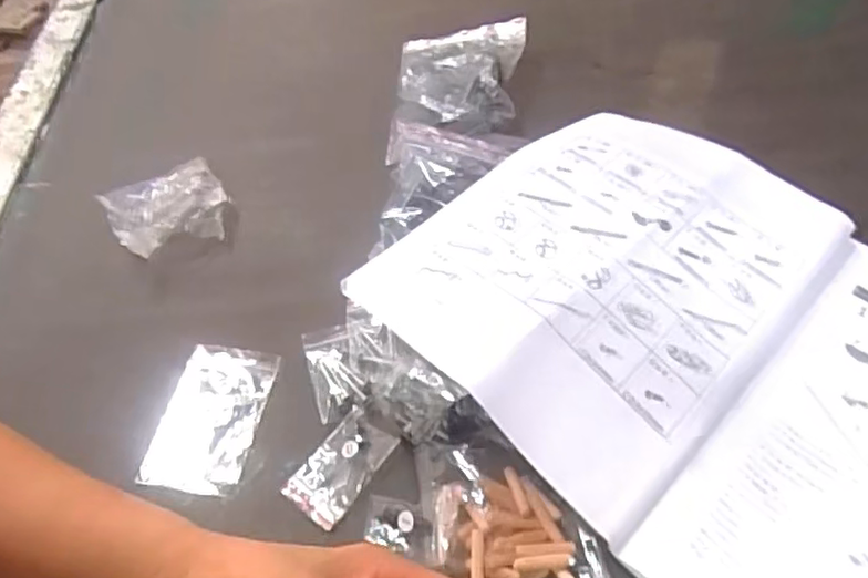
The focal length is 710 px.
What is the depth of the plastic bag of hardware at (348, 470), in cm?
39.5
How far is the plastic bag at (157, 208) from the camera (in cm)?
52.6
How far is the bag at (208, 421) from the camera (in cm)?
42.4
